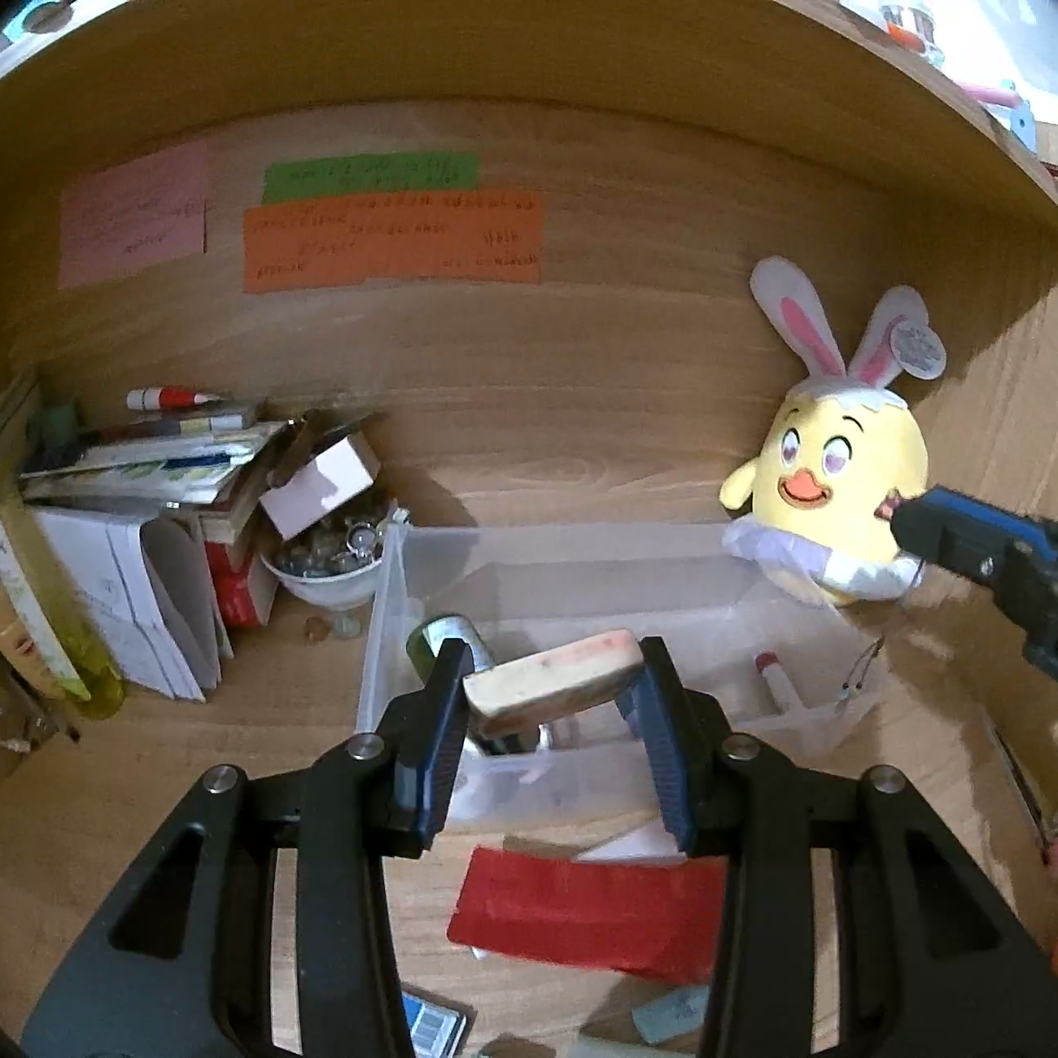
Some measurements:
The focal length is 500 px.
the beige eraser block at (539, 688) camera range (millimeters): 103
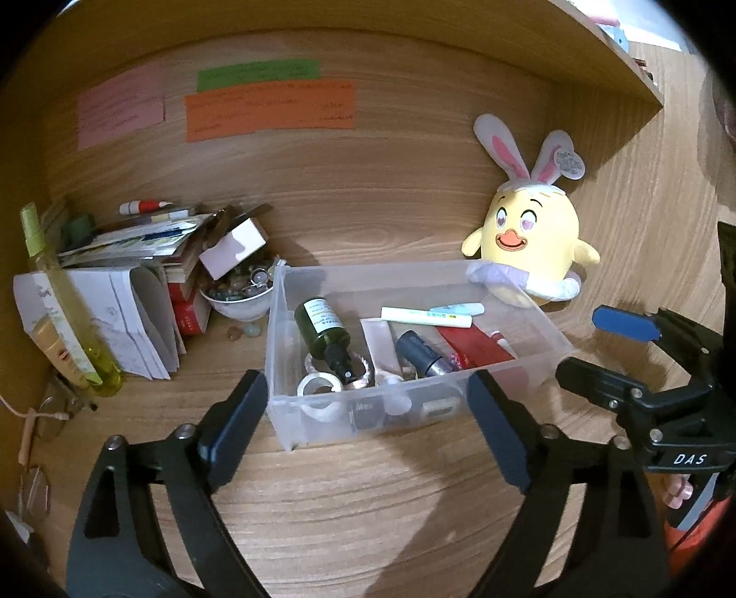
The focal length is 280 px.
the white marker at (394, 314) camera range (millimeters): 325
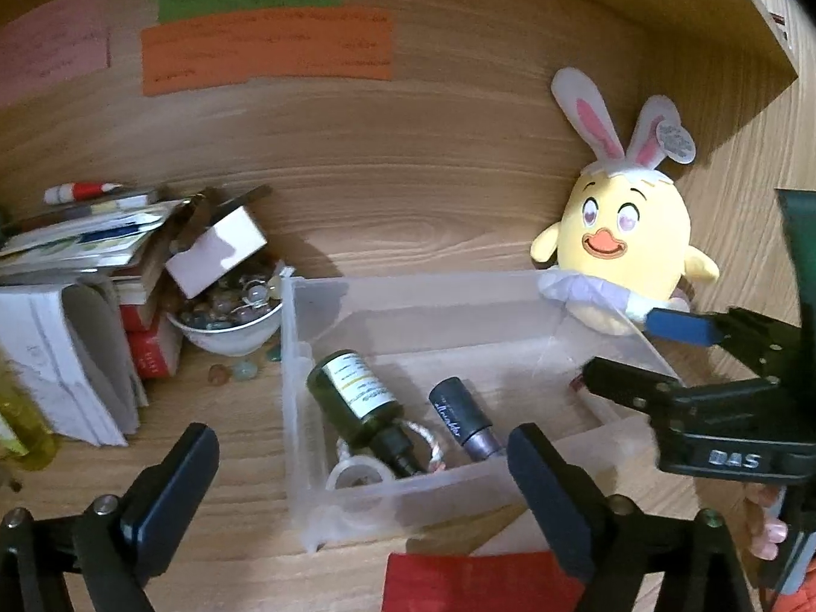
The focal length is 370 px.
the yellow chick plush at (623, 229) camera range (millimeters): 271
